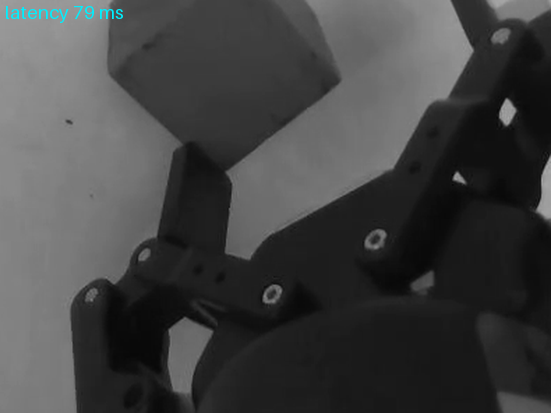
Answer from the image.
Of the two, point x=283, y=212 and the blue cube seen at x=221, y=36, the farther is point x=283, y=212.
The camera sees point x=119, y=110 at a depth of thirty centimetres.
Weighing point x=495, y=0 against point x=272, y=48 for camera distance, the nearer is point x=272, y=48.
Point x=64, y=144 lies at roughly thirty centimetres from the camera.
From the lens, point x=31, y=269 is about thirty-three centimetres away.
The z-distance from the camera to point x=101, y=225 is thirty-three centimetres.
